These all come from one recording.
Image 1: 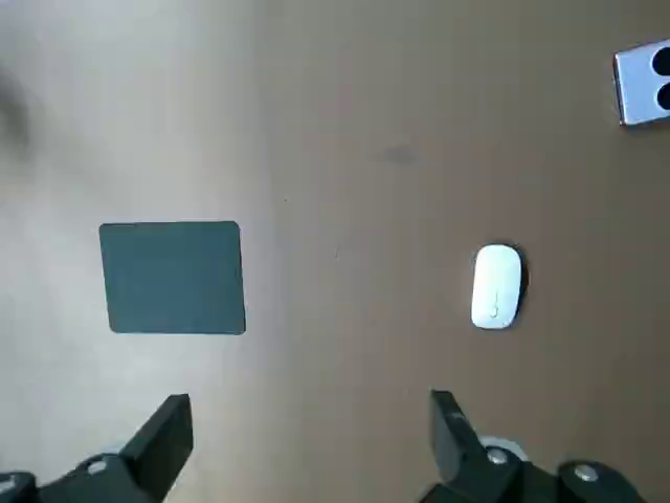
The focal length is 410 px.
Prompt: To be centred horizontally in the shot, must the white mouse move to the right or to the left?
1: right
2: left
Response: 2

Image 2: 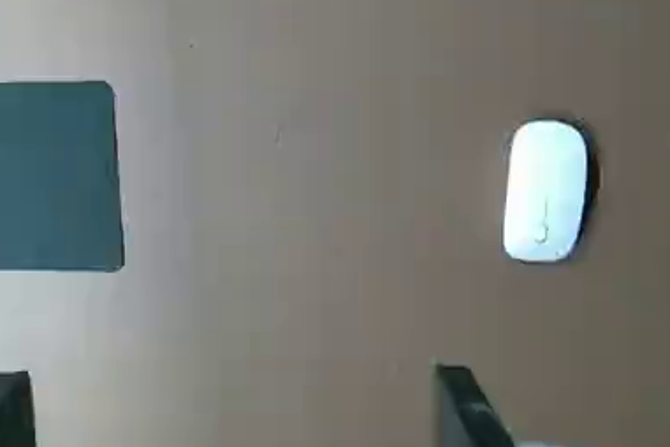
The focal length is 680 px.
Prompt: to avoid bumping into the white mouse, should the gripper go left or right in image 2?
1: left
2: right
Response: 1

